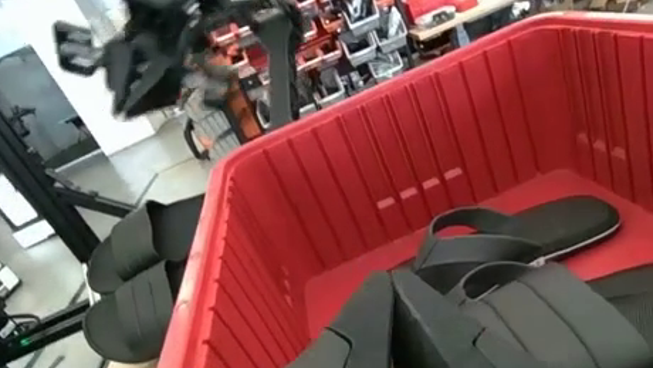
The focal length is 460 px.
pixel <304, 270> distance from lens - 61.7 cm
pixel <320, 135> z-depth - 55.7 cm
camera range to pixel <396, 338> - 8.7 cm
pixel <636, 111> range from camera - 43.3 cm
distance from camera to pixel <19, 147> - 66.7 cm
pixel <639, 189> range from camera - 47.2 cm
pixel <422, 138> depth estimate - 57.5 cm
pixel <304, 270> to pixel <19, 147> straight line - 44.2 cm
